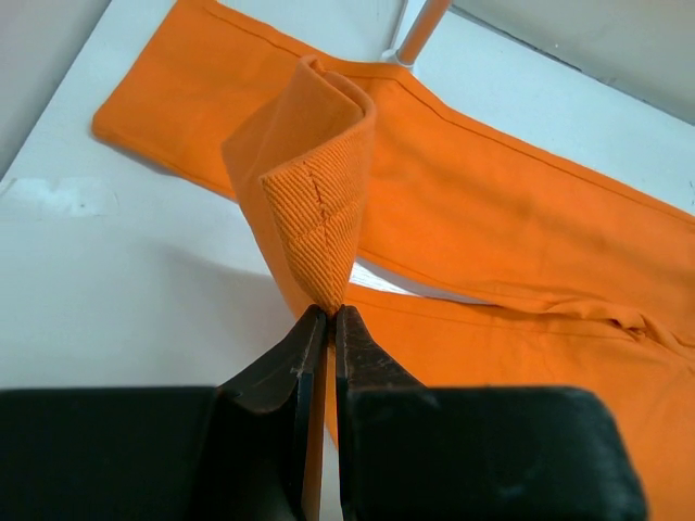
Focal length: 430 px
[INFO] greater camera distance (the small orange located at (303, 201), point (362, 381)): No small orange visible.
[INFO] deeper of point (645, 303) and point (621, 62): Point (621, 62).
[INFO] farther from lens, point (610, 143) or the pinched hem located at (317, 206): Point (610, 143).
